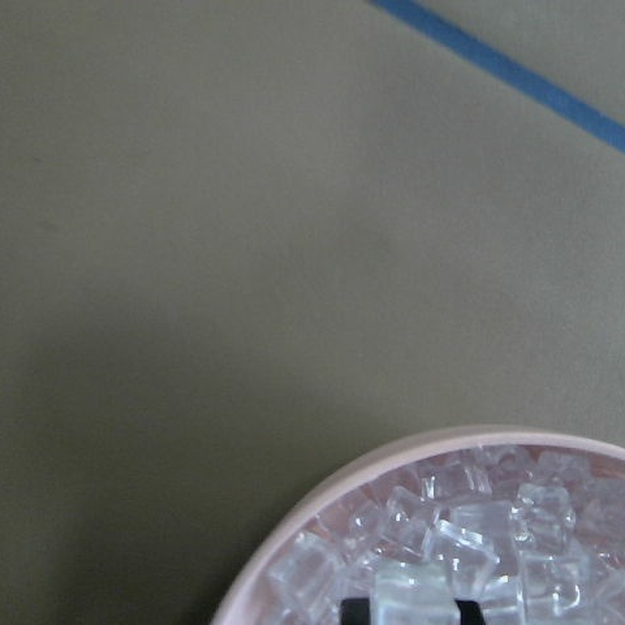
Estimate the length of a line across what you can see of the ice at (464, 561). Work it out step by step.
True span ≈ 2.5 cm
Endpoints: (432, 528), (484, 581)
Span in pixels = √((484 − 432)² + (581 − 528)²) = 74 px
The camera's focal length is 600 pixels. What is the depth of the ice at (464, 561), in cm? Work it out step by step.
Distance = focal length × true span ÷ span in pixels = 600 × 2.5 ÷ 74 = 20.3 cm
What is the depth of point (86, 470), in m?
0.274
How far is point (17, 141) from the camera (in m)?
0.261
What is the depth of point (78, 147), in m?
0.262
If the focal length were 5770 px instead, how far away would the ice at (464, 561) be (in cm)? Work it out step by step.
Distance = focal length × true span ÷ span in pixels = 5770 × 2.5 ÷ 74 = 194.9 cm
